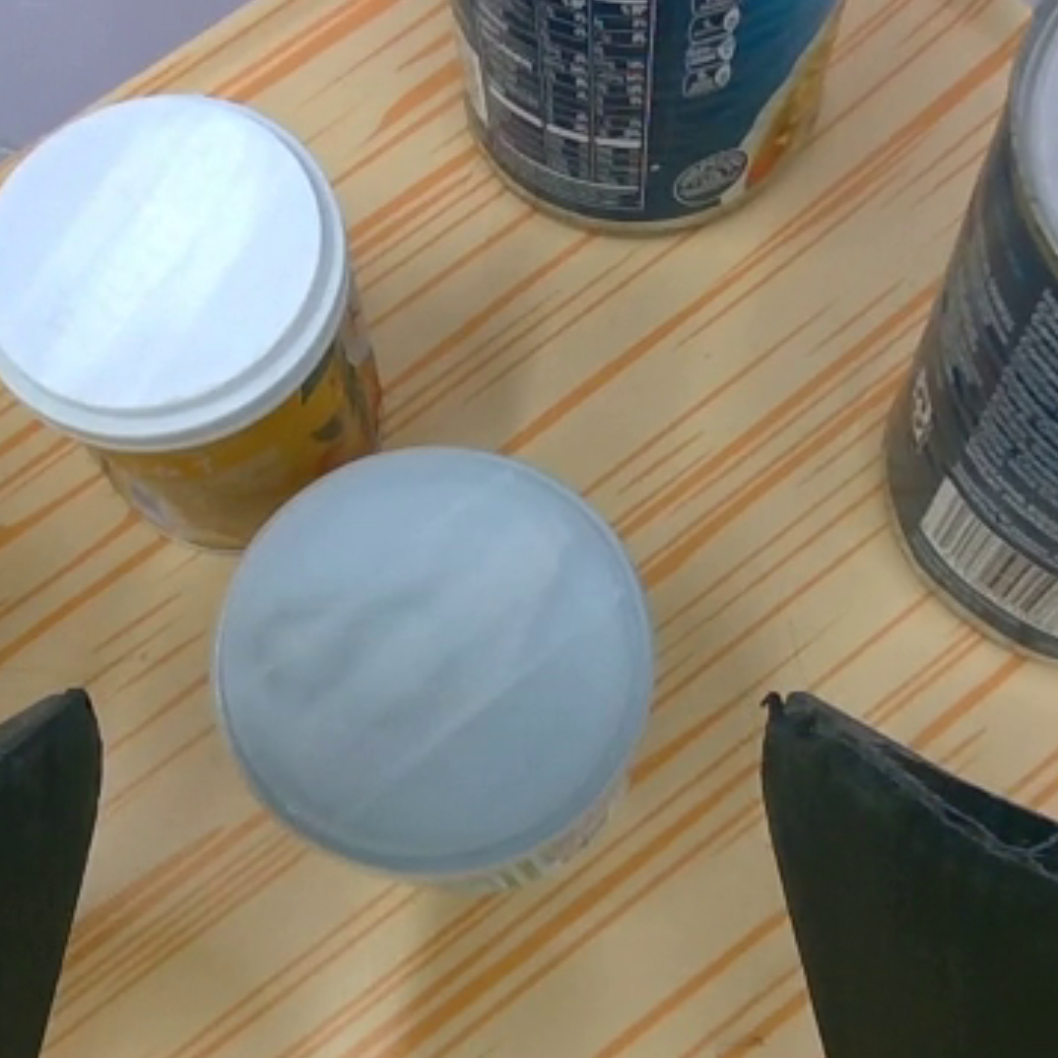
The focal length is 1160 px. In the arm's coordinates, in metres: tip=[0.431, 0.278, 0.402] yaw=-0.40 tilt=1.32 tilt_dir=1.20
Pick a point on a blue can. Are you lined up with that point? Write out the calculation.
Blue can: at (648, 28)
Going straight down, the gripper lands at: (442, 779)
Error right in the image: about 0.038 m
Error up in the image: about 0.132 m
Image right, in the arm's axes = (cos(yaw), sin(yaw)) = (cos(-0.40), sin(-0.40)) = (0.921, -0.389)
Image up, in the arm's axes = (-sin(yaw), cos(yaw)) = (0.389, 0.921)
Move = error right * image right + error up * image up = 0.038 * (0.921, -0.389) + 0.132 * (0.389, 0.921) = (0.086, 0.107) m
Goal = tip + move = (0.431, 0.278) + (0.086, 0.107) = (0.517, 0.385) m
Length of the move = sqrt(0.086^2 + 0.107^2) = 0.137 m
Lined up (within 0.02 m)? 0.137 >= 0.02, so no
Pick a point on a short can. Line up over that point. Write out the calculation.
Short can: at (161, 285)
Going straight down, the gripper lands at: (442, 779)
Error right in the image: about -0.047 m
Error up in the image: about 0.082 m
Image right, in the arm's axes = (cos(yaw), sin(yaw)) = (cos(-0.40), sin(-0.40)) = (0.921, -0.389)
Image up, in the arm's axes = (-sin(yaw), cos(yaw)) = (0.389, 0.921)
Move = error right * image right + error up * image up = -0.047 * (0.921, -0.389) + 0.082 * (0.389, 0.921) = (-0.011, 0.094) m
Goal = tip + move = (0.431, 0.278) + (-0.011, 0.094) = (0.420, 0.372) m
Length of the move = sqrt((-0.011)^2 + 0.094^2) = 0.095 m
Lined up before the move (within 0.02 m)? 0.095 >= 0.02, so no
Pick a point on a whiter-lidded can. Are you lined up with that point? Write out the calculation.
Whiter-lidded can: at (435, 625)
Going straight down, the gripper lands at: (442, 779)
Error right in the image: about -0.002 m
Error up in the image: about 0.024 m
Image right, in the arm's axes = (cos(yaw), sin(yaw)) = (cos(-0.40), sin(-0.40)) = (0.921, -0.389)
Image up, in the arm's axes = (-sin(yaw), cos(yaw)) = (0.389, 0.921)
Move = error right * image right + error up * image up = -0.002 * (0.921, -0.389) + 0.024 * (0.389, 0.921) = (0.007, 0.023) m
Goal = tip + move = (0.431, 0.278) + (0.007, 0.023) = (0.438, 0.301) m
Length of the move = sqrt(0.007^2 + 0.023^2) = 0.024 m
Lined up (within 0.02 m)? 0.024 >= 0.02, so no
